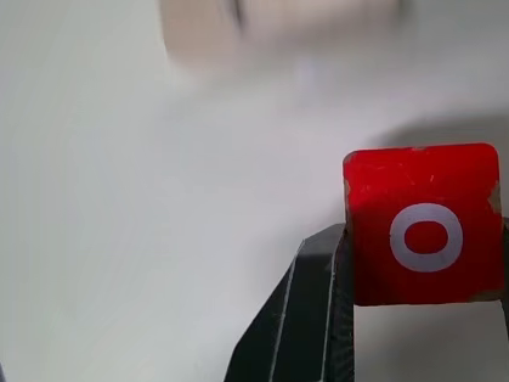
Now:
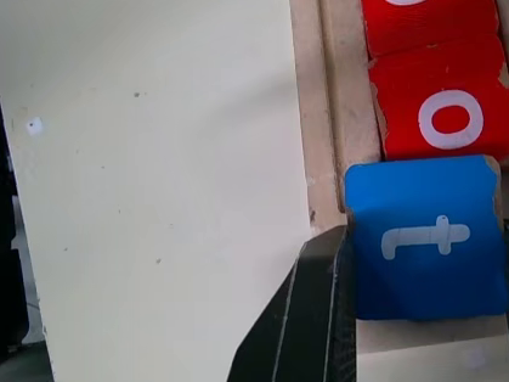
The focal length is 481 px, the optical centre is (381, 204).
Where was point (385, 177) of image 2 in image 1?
moved
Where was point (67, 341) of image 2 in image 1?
out of view
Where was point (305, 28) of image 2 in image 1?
out of view
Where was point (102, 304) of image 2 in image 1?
out of view
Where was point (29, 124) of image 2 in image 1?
out of view
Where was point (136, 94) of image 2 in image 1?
out of view
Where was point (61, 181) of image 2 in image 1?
out of view
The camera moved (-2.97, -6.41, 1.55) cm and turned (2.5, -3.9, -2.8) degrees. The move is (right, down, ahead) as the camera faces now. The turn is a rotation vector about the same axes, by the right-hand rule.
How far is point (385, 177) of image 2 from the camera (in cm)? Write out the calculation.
In image 1: it moved, so can't triangulate
Depth by eye ≈ 9.7 cm
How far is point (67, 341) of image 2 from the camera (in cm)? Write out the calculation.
In image 1: out of view, so can't triangulate
Depth by eye ≈ 13.7 cm
